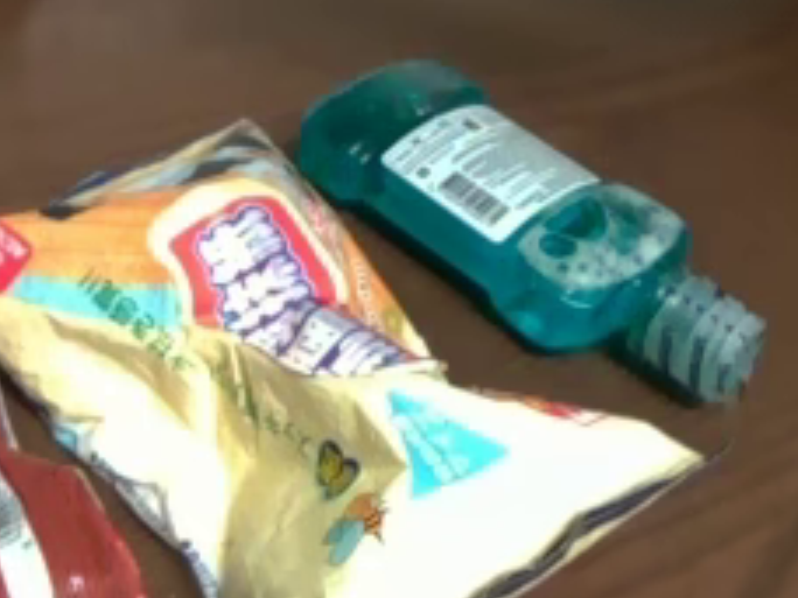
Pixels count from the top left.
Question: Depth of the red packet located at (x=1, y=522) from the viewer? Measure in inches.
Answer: The estimated depth of the red packet located at (x=1, y=522) from the camera is 10.4 inches.

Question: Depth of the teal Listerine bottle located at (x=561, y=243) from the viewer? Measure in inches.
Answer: The estimated depth of the teal Listerine bottle located at (x=561, y=243) from the camera is 14.4 inches.

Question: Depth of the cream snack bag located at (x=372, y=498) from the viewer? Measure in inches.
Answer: The estimated depth of the cream snack bag located at (x=372, y=498) from the camera is 9.6 inches.

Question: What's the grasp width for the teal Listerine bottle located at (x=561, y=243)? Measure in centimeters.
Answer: Measured across, the teal Listerine bottle located at (x=561, y=243) comes to 5.5 centimeters.

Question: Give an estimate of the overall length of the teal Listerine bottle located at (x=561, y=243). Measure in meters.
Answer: The maximum extent of the teal Listerine bottle located at (x=561, y=243) is roughly 0.173 meters.

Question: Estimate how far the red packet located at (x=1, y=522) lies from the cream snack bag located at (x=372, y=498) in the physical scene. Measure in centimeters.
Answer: The distance separating the cream snack bag located at (x=372, y=498) and the red packet located at (x=1, y=522) is roughly 8.9 centimeters.

